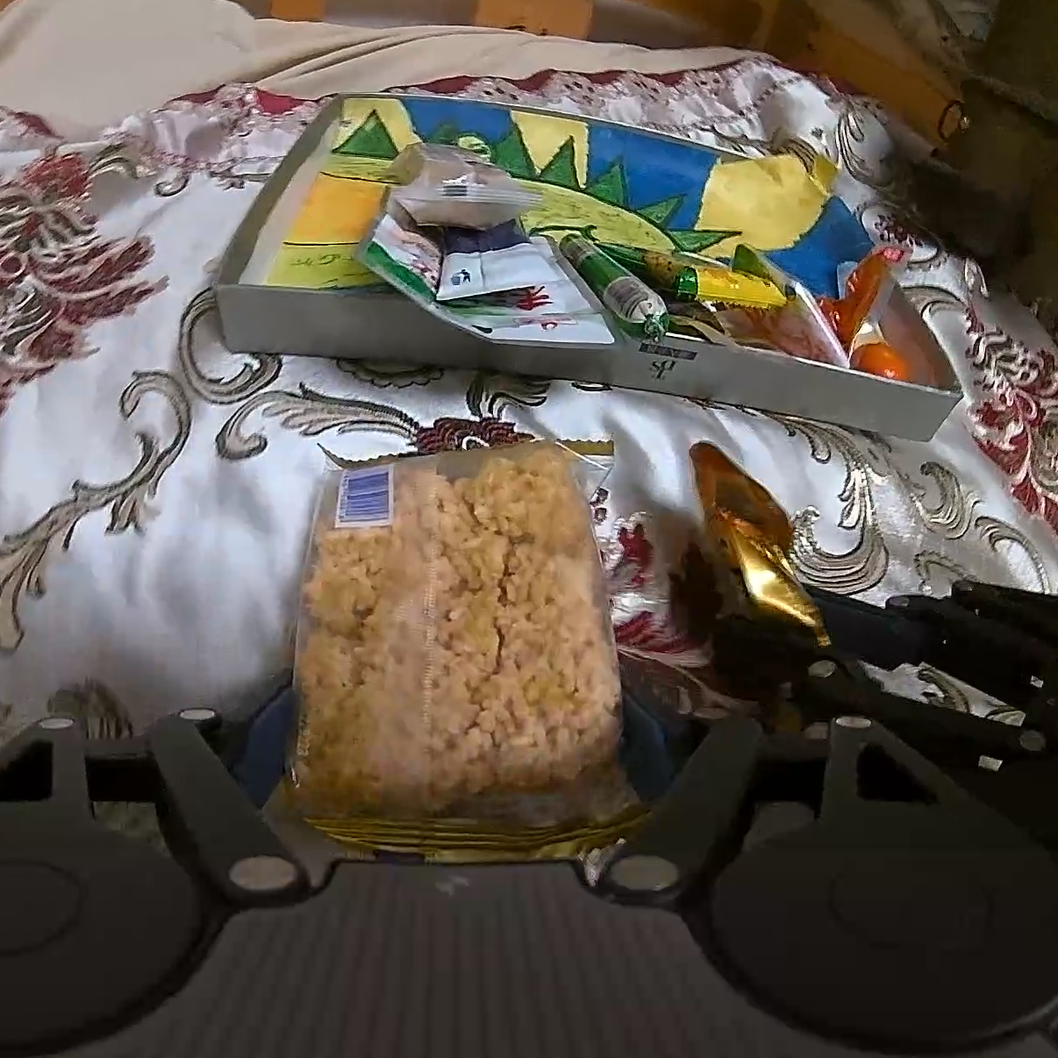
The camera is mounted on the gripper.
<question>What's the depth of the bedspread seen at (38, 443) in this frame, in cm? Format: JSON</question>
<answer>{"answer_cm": 20.3}</answer>
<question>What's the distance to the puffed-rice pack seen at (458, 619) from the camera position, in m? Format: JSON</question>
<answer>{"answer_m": 0.141}</answer>
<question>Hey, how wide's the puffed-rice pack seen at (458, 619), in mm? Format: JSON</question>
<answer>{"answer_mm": 69}</answer>
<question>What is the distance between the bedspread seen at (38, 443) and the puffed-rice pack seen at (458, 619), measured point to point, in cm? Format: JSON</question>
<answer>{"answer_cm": 17.3}</answer>
